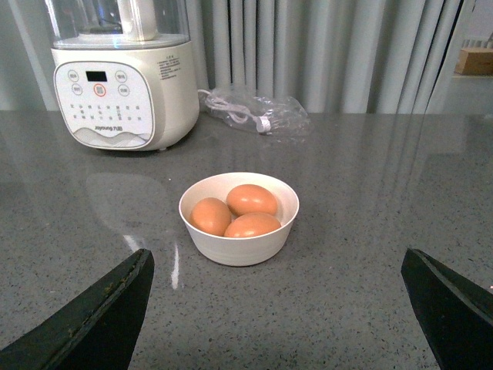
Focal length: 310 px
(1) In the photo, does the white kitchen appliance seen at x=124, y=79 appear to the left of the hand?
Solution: yes
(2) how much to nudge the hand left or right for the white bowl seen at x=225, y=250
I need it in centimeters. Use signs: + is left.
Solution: 2.8
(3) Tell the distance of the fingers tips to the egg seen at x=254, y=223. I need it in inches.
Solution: 7.1
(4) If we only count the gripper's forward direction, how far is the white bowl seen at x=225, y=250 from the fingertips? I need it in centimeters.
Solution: 13.3
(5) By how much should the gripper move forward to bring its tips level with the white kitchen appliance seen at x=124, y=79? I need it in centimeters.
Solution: 37.5
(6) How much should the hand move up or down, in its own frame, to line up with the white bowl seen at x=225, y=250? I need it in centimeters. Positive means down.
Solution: 11.5
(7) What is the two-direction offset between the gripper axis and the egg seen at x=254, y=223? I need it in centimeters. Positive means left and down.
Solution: 0.2, 9.8
